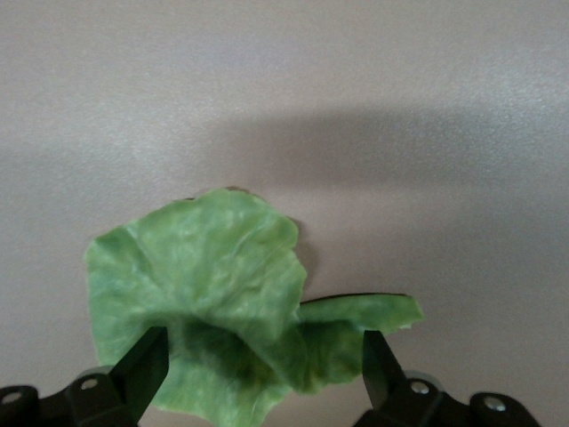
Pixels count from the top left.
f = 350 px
Horizontally, the leaf at (x=208, y=269) is offset from the gripper to the left.
The estimated depth of the leaf at (x=208, y=269) from the camera is 14.6 cm.
From the hand camera's perspective, the leaf at (x=208, y=269) is offset from the gripper centerline by 4.2 cm up.
